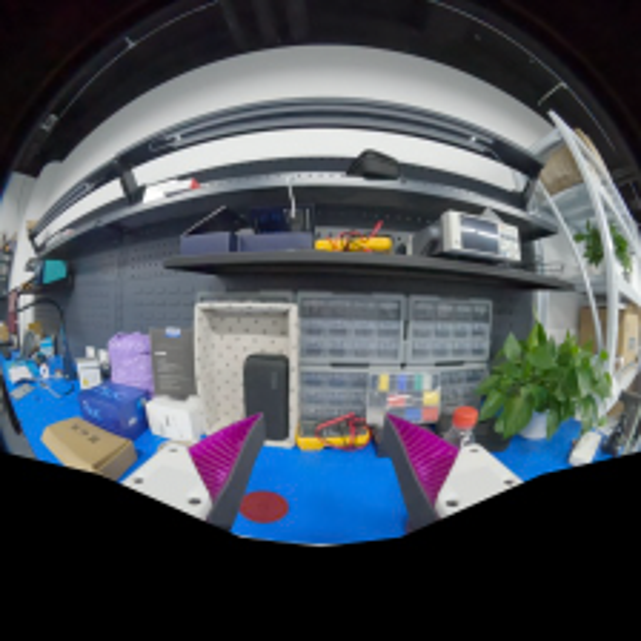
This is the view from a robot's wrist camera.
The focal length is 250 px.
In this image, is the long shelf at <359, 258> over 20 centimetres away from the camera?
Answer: Yes
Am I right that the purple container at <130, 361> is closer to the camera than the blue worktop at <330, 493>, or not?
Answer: No
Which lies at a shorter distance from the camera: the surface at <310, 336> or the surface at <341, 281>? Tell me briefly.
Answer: The nearer one is the surface at <310, 336>.
